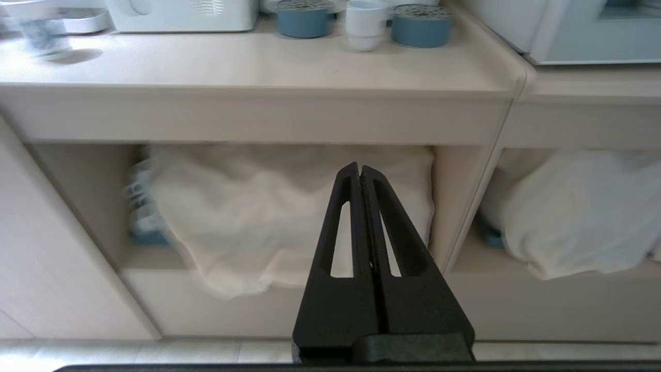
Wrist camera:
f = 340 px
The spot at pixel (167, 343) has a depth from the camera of 1.079 m.
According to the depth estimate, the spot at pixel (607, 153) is 0.719 m from the camera.
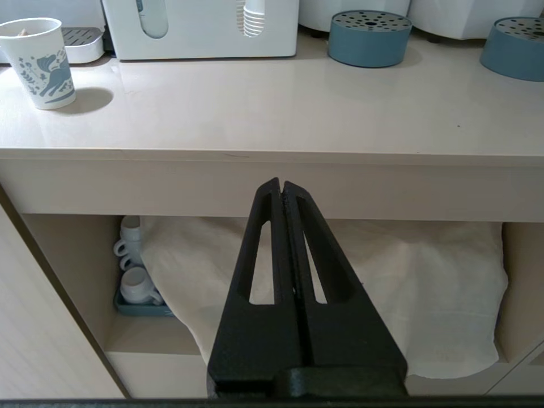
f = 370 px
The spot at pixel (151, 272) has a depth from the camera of 0.698 m.
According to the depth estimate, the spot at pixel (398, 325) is 0.695 m from the camera.
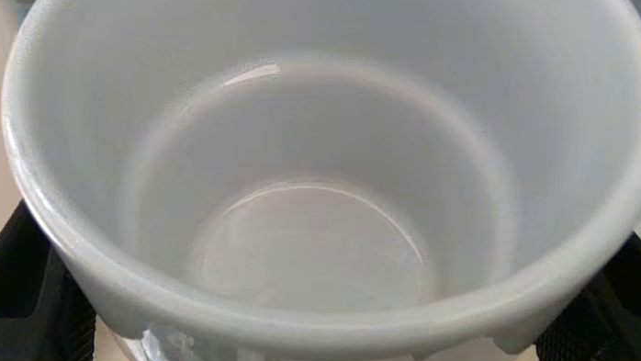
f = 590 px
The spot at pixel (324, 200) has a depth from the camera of 0.132 m.
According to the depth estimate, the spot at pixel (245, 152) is 0.126 m from the camera.
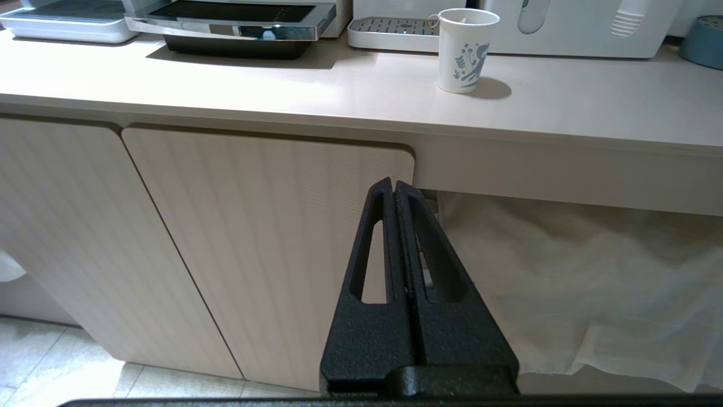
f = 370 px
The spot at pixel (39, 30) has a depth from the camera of 0.626 m.
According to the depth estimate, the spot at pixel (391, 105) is 0.463 m from the camera.
